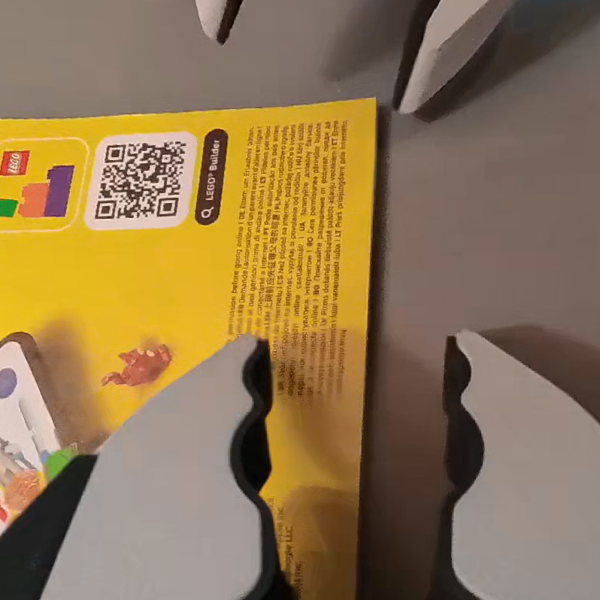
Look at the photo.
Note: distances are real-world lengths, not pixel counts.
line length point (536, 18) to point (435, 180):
6.0cm.
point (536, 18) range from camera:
18.3cm.
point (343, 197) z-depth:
16.9cm.
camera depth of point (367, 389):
14.9cm.
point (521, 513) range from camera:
7.5cm.
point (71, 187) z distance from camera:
19.3cm.
